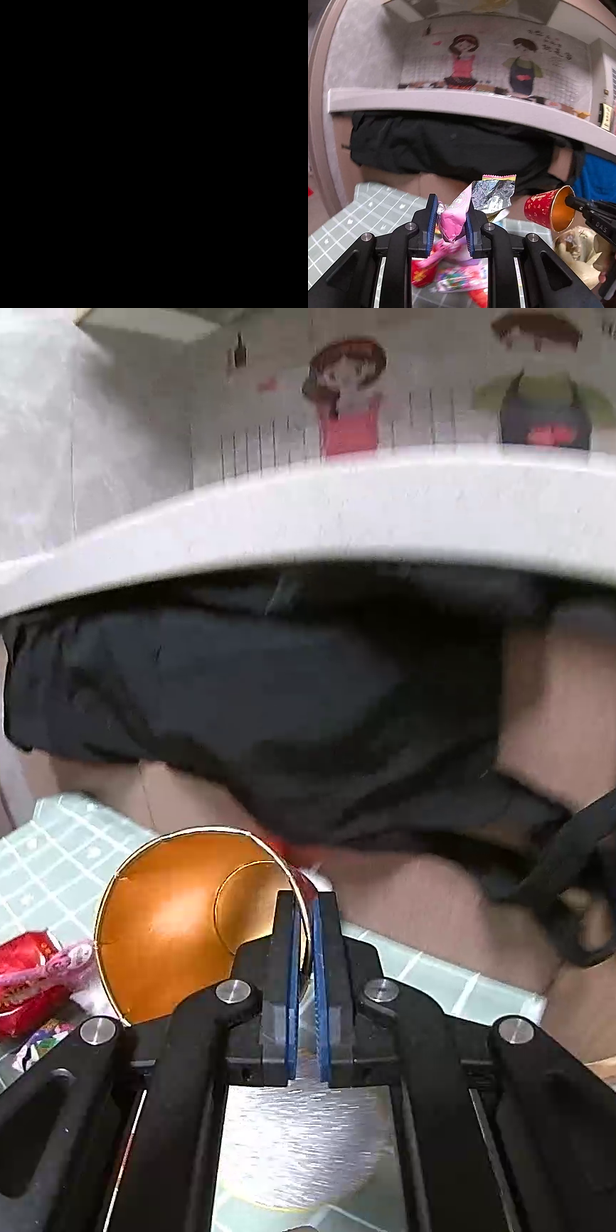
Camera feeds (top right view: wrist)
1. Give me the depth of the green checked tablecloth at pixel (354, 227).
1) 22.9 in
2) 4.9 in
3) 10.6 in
3
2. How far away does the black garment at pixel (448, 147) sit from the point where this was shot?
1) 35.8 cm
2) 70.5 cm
1
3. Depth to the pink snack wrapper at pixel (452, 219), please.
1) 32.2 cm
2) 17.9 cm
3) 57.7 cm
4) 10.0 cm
4
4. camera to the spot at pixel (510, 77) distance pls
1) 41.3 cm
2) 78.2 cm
2
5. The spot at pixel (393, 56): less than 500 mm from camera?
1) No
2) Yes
1
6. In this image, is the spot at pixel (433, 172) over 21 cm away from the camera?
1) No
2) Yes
2
